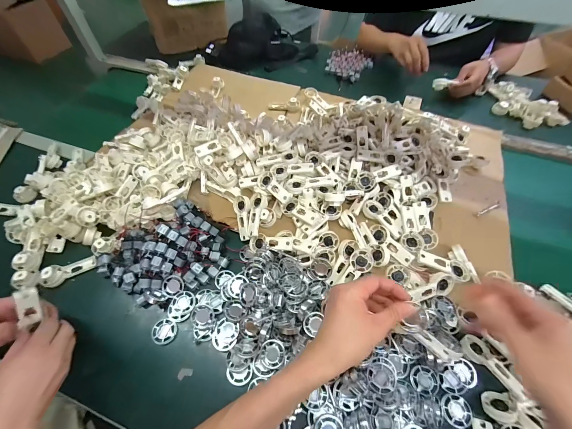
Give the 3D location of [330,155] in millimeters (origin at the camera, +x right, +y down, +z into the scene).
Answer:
(97, -129, 569)

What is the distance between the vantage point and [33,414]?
30.8cm

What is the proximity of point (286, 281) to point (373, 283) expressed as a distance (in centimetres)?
16.5

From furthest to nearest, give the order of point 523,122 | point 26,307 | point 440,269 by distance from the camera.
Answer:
point 523,122, point 440,269, point 26,307

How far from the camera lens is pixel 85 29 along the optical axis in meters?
0.935

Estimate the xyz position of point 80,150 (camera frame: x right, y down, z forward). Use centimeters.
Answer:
(-56.0, -17.5, 70.0)

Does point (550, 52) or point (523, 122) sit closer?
point (523, 122)

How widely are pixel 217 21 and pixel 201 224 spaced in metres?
0.944

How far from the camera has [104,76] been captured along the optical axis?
1.123m

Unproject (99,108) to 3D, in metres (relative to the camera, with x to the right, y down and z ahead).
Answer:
(-0.884, -0.500, 1.217)

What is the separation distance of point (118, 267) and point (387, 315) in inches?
18.34

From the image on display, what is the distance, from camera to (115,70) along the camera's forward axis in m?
1.107

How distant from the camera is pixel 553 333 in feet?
0.926

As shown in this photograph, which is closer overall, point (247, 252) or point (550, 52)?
point (247, 252)

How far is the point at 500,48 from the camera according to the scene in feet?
3.146

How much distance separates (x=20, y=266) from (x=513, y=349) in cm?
78.6

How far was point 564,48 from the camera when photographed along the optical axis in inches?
62.03

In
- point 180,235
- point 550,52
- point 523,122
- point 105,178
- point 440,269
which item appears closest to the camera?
point 440,269

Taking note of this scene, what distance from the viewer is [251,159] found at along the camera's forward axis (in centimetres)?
58.6

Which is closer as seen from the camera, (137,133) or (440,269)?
(440,269)

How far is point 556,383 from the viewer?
0.866 ft

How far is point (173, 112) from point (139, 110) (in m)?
0.162

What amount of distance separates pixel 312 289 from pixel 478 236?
371 millimetres
